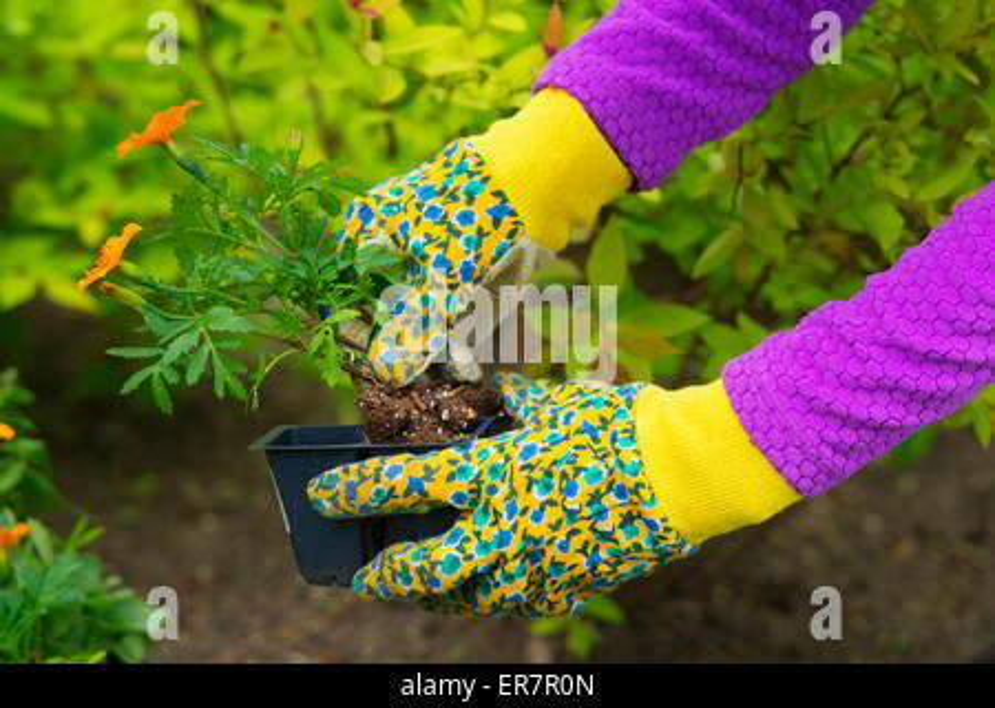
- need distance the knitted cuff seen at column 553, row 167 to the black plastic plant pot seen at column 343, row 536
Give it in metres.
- 0.229 metres
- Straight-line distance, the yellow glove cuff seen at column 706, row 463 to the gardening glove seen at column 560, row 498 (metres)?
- 0.074 metres
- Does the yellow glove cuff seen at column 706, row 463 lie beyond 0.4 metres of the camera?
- yep
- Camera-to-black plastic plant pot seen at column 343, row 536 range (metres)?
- 0.832 metres
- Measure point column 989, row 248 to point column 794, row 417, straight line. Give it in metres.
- 0.126 metres
